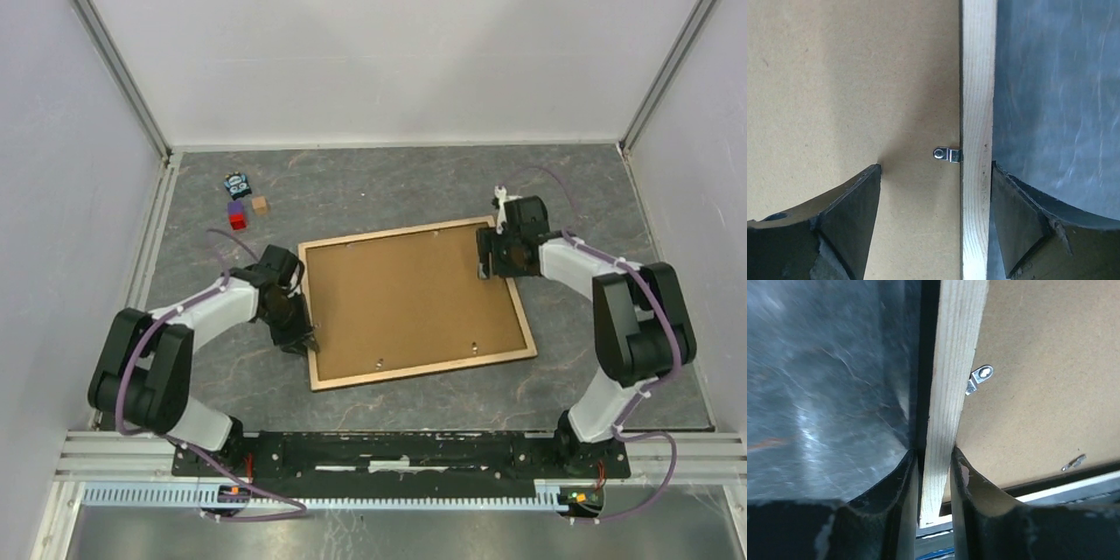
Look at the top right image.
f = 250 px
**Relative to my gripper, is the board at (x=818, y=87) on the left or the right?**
Left

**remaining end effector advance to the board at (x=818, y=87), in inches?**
Roughly 1.2 in

